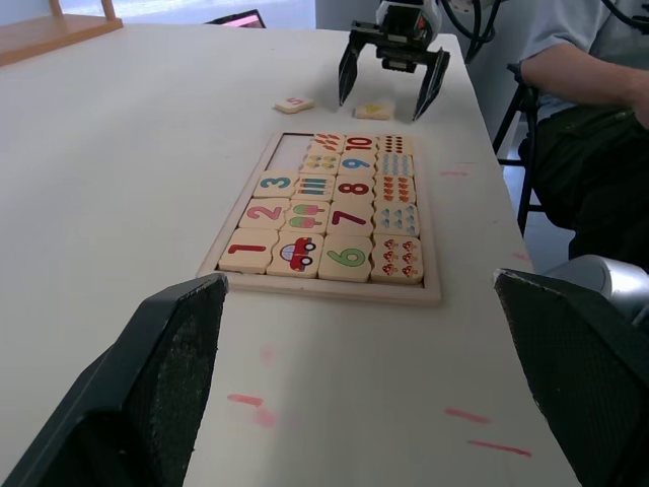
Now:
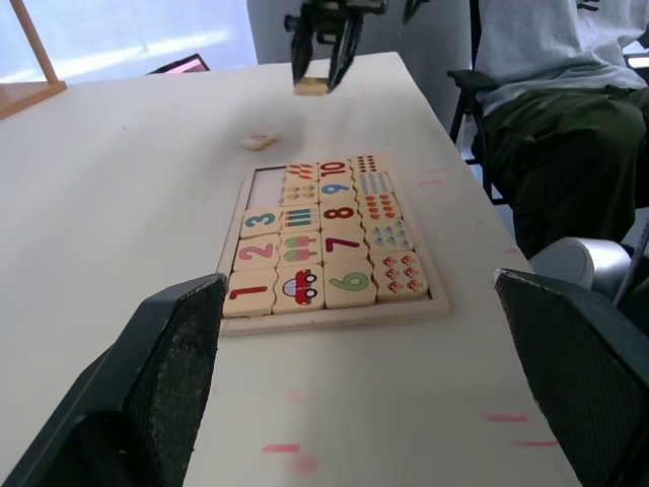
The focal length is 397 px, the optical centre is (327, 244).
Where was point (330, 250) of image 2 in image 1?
[335, 222]
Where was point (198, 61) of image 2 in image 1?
[256, 17]
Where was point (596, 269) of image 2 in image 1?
[614, 291]
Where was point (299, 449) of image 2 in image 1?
[261, 404]
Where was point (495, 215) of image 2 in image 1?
[513, 218]
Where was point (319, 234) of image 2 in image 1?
[329, 206]
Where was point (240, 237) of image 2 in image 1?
[253, 196]
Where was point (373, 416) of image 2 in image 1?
[337, 387]
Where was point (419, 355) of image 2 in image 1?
[397, 339]
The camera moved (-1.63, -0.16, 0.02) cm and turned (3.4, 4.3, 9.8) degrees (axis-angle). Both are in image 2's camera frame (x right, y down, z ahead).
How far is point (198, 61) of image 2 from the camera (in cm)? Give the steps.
In image 1: (256, 17)
Lens distortion: small
Without the rotation = (256, 17) rotated by (-3.4, -4.3, -9.8) degrees = (192, 61)
Parallax in x = 192 − 198 = -6 px, too small to triangulate
Depth ≈ 111.3 cm
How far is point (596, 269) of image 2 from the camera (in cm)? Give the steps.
In image 1: (614, 291)
Lens distortion: small
Without the rotation = (614, 291) rotated by (-3.4, -4.3, -9.8) degrees = (578, 267)
Parallax in x = 578 − 596 = -18 px
Pixels from centre = 578 − 327 = 251 px
Depth = (focal length × move right − pixels from centre × move ahead) ÷ parallax = (397 × (-1.63) − 251 × 0.02) ÷ (-18) = (-647.11 − 5.02) ÷ (-18) = -652.13 ÷ (-18) = 36.2 cm
